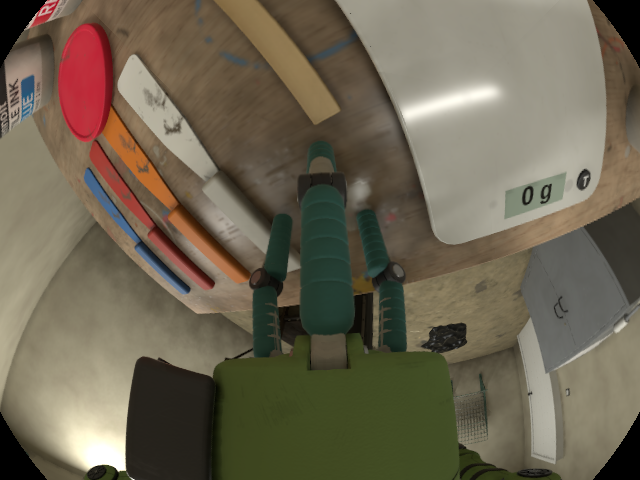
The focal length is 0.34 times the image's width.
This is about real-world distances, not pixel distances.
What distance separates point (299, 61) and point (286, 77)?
11mm

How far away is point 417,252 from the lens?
17.0 centimetres

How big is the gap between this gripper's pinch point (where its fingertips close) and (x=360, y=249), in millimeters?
61

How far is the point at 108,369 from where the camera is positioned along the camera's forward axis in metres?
1.087

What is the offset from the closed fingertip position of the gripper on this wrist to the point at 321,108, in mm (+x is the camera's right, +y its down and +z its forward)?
(-2, -52, -29)

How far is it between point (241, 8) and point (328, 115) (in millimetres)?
83

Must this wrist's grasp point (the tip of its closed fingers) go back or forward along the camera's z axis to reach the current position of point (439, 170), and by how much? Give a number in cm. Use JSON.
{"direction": "back", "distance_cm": 2.9}

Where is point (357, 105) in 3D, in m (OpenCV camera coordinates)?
(0.020, -0.073, 0.102)

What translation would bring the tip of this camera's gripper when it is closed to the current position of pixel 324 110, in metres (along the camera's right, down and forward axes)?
(0.000, -0.051, -0.028)

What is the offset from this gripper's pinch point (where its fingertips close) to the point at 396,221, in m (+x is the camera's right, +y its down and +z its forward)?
(0.053, 0.005, 0.021)

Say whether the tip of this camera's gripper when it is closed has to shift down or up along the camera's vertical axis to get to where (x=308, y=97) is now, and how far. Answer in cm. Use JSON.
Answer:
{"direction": "up", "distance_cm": 5.7}

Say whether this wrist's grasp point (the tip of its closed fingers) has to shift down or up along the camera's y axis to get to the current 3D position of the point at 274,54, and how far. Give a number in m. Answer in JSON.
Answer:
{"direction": "up", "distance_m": 0.078}

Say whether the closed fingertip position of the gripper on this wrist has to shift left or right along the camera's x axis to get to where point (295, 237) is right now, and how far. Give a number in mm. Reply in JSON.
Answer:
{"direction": "left", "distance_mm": 22}

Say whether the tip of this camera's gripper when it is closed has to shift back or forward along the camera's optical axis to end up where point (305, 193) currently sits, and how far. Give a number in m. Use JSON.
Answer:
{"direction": "back", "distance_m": 0.063}

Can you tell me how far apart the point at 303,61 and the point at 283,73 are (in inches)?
0.49

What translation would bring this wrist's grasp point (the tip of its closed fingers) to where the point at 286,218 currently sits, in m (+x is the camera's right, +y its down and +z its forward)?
(-0.025, 0.004, 0.013)

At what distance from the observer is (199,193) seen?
0.521 feet

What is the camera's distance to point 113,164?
0.143 m

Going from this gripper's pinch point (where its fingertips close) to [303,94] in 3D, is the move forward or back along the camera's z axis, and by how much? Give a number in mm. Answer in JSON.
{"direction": "back", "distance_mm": 33}

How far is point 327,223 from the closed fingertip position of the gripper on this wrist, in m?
0.074
